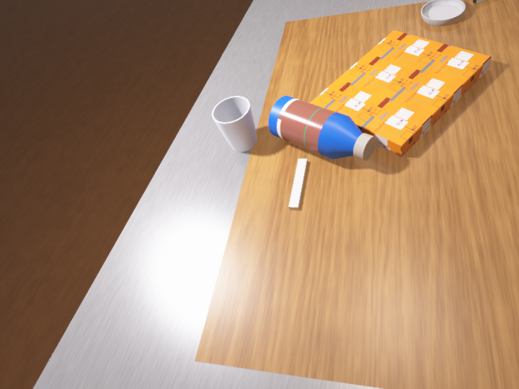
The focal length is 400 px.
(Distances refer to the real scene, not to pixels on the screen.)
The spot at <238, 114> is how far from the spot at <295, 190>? 150 mm
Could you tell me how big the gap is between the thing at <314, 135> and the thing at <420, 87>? 7 mm
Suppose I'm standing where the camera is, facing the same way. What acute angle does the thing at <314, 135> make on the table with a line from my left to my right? 40 deg
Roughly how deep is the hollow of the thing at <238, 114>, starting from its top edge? 59 mm
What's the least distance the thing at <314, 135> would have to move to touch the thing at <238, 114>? 23 mm
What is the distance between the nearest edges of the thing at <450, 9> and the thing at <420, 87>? 54 mm
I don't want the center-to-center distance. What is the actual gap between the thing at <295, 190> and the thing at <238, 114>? 74 mm
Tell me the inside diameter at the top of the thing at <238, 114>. 49 mm
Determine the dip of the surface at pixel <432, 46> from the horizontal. 0 deg
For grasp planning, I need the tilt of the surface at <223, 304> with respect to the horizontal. 0 deg
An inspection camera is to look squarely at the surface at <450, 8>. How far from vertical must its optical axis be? 2 deg
